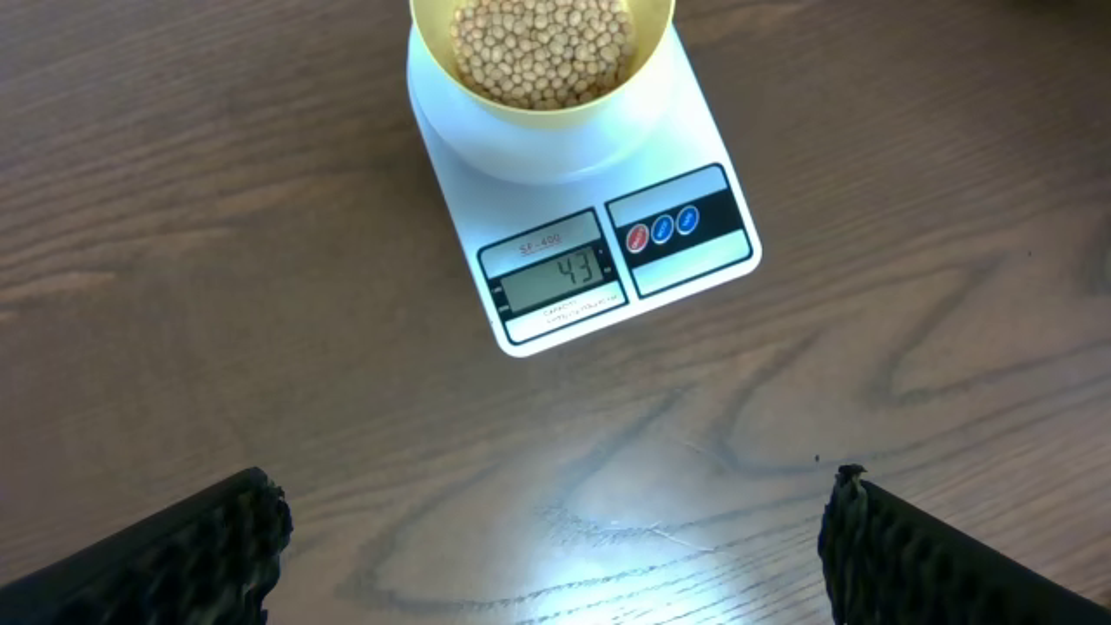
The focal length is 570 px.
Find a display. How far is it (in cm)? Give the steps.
Position in the image: (568, 271)
Edge pixels: (507, 295), (598, 262)
Apparent size = √((598 − 507)² + (295 − 262)²) = 97 px
Physical size ≈ 5.2 cm
Distance from the camera = focal length × physical size ÷ apparent size = 570 × 5.2 ÷ 97 = 30.6 cm
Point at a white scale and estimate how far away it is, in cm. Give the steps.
Position in the image: (599, 209)
Edge pixels: (447, 200), (707, 107)
Apparent size = √((707 − 447)² + (200 − 107)²) = 276 px
Physical size ≈ 15.0 cm
Distance from the camera = focal length × physical size ÷ apparent size = 570 × 15.0 ÷ 276 = 31.0 cm
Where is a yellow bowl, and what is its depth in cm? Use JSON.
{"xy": [552, 118], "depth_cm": 25.3}
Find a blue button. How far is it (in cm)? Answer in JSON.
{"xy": [688, 216], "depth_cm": 30.4}
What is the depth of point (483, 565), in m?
0.30
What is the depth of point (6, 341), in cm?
32.0
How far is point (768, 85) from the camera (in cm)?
33.2
